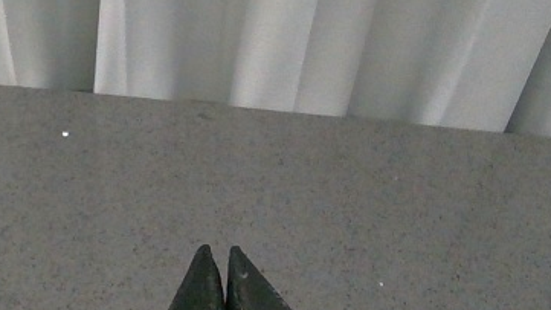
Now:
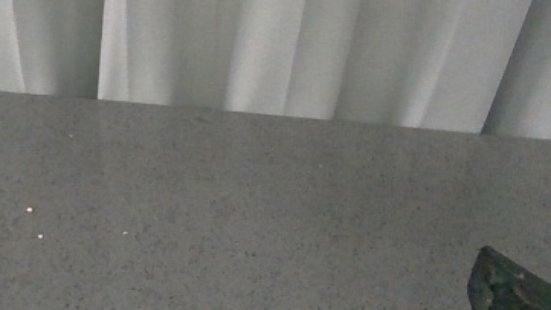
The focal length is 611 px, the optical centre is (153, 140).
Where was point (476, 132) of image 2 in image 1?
[500, 130]
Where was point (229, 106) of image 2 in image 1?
[235, 100]
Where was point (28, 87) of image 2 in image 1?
[19, 79]
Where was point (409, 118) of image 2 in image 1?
[429, 115]
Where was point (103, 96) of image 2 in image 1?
[99, 90]
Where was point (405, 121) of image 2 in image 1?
[424, 118]
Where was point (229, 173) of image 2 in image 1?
[235, 177]
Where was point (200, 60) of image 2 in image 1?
[204, 52]
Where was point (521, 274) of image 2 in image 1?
on the gripper
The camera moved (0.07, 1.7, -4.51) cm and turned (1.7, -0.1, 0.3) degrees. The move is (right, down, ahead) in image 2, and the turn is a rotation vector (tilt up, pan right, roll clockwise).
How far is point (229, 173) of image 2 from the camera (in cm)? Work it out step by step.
Match in image 1: (235, 177)
Lens distortion: small
With the camera's turn undone = (235, 177) rotated by (-1.7, 0.1, -0.3) degrees = (237, 195)
Parallax in y = 195 - 173 = 22 px
Pixels from centre = 195 - 140 = 55 px
Depth = (focal length * move down - pixels from centre * move ahead) / parallax = (611 * 1.7 - 55 * (-4.51)) / 22 = (1038.7 - (-248.05)) / 22 = 1286.75 / 22 = 58.5 cm
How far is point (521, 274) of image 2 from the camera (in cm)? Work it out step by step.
Match in image 1: it moves with the camera, so can't triangulate
Estimated depth ≈ 9.1 cm
